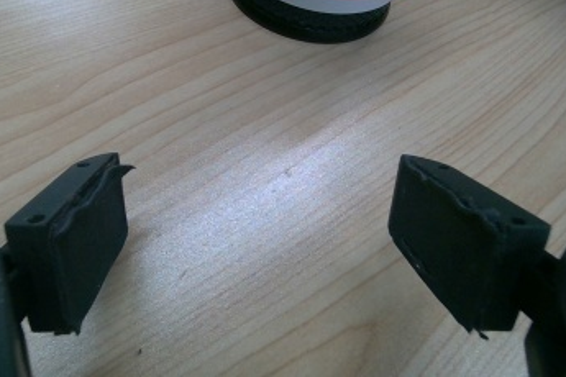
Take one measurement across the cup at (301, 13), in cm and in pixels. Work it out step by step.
Real size ≈ 6.7 cm
Opposite edges: (245, 13), (386, 13)
Size in pixels = 386 - 245 = 141 px
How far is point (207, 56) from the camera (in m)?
0.152
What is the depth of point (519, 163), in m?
0.141
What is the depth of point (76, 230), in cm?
7.1
